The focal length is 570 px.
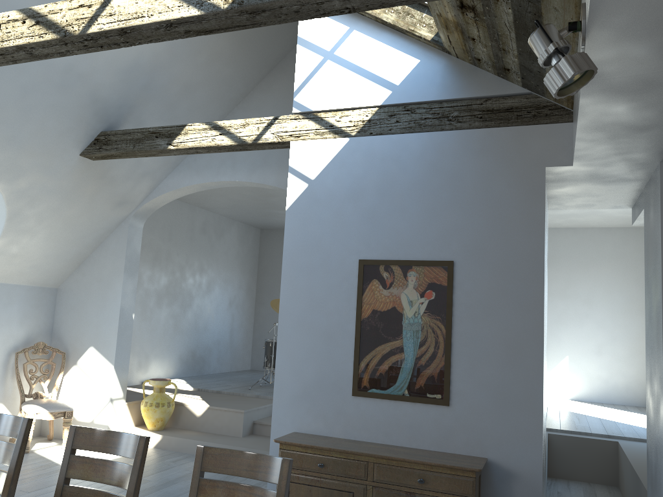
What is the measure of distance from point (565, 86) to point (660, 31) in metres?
0.39

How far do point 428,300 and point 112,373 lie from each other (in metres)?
4.29

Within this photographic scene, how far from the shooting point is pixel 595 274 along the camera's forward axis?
976cm

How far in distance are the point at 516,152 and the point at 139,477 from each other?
10.6 feet

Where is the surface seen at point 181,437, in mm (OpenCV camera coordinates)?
(-1734, 2191, 6643)

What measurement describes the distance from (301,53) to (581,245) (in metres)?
6.93

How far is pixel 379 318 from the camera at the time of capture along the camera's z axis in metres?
4.38

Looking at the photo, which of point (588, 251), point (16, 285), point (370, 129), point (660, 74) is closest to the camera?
point (660, 74)

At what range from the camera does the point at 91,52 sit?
134 inches

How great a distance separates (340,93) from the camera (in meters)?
4.77

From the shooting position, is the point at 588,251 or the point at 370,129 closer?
the point at 370,129

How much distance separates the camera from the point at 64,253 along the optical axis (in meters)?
6.81

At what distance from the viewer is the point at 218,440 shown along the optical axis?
6.62 metres

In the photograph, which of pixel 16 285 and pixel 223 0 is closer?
pixel 223 0

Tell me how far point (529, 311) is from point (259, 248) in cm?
869

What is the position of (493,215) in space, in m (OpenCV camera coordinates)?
(1.18, -0.24, 4.18)

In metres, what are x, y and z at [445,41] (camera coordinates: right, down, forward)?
(0.85, -1.54, 4.25)

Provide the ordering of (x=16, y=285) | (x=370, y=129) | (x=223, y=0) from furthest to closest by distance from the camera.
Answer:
(x=16, y=285), (x=370, y=129), (x=223, y=0)

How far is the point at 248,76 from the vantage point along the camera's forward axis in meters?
6.39

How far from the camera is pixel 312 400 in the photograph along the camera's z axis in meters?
4.49

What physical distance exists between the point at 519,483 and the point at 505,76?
2.87 m

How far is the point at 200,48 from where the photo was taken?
5646mm

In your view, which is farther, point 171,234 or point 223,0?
point 171,234
